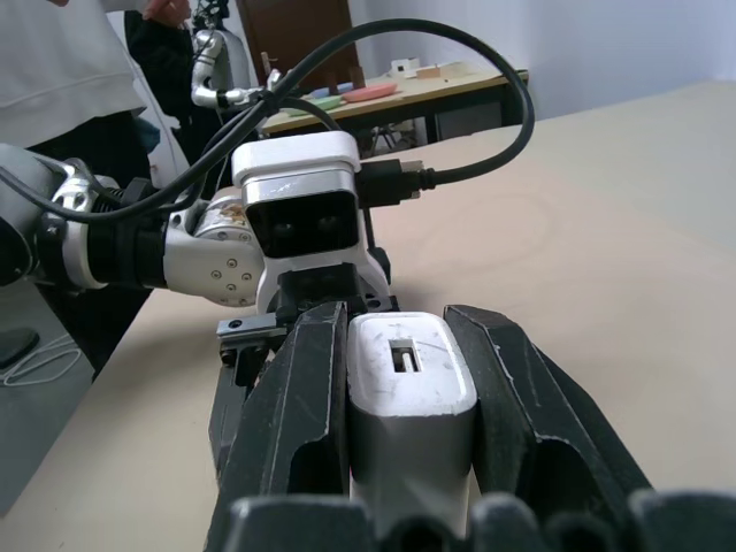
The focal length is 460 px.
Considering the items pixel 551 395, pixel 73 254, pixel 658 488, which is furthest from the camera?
pixel 73 254

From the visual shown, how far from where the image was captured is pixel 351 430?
7.5cm

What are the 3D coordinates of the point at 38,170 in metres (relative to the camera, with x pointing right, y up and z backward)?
(-0.188, 0.061, -0.261)

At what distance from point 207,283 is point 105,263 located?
0.058 metres

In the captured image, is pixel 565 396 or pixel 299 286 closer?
pixel 565 396

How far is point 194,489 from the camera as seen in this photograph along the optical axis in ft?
0.661

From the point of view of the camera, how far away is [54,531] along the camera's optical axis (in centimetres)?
20.0

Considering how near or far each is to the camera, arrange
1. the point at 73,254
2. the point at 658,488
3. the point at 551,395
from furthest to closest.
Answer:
the point at 73,254
the point at 658,488
the point at 551,395

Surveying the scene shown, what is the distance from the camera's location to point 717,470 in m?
0.163

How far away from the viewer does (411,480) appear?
0.076 meters

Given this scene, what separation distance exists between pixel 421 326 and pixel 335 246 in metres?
0.111

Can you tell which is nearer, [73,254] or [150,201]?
[150,201]

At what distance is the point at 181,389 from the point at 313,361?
9.46 inches

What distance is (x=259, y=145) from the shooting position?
0.579 feet

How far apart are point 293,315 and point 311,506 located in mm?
151

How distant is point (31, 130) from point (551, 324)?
2.695 feet

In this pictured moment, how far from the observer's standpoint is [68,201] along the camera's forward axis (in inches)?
10.15

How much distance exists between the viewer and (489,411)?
7.1 centimetres

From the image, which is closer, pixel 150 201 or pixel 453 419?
pixel 453 419

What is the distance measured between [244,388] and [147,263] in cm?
12.2

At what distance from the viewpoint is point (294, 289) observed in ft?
0.670

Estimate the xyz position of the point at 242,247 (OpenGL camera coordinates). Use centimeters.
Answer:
(-7.1, 1.6, -26.8)

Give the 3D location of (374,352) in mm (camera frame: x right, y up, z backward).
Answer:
(2, -14, -85)
